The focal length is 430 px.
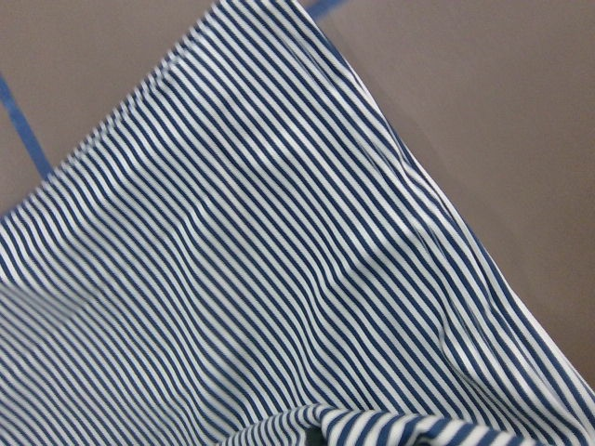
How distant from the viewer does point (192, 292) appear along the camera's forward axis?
27.3cm

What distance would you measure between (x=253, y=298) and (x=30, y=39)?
0.723 ft

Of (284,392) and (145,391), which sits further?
(145,391)

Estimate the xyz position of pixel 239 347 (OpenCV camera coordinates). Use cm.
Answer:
(-3.7, 7.9, 27.0)

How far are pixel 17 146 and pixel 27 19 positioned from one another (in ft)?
0.27

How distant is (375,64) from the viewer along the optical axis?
24.6 centimetres

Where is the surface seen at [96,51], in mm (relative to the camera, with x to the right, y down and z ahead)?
(-127, -107, 270)

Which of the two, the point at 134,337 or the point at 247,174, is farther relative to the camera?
the point at 134,337

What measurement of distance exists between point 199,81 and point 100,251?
12.6 centimetres

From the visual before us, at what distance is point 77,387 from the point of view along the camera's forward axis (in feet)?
0.96

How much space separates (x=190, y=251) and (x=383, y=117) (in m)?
0.14

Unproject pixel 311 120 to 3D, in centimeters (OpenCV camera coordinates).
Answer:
(0.8, -5.9, 24.9)

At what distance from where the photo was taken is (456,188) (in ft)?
0.79

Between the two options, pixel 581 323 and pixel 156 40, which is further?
pixel 156 40

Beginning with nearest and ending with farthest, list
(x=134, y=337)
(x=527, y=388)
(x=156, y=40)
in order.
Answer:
(x=527, y=388) < (x=156, y=40) < (x=134, y=337)

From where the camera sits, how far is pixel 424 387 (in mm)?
243

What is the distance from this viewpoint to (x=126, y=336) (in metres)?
0.29

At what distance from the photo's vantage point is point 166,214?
10.73 inches

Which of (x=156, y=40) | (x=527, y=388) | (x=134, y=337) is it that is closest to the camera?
(x=527, y=388)

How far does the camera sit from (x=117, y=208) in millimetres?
271

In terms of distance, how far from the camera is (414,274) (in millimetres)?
241

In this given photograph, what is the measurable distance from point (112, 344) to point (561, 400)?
0.27 metres

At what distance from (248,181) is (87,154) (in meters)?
0.10
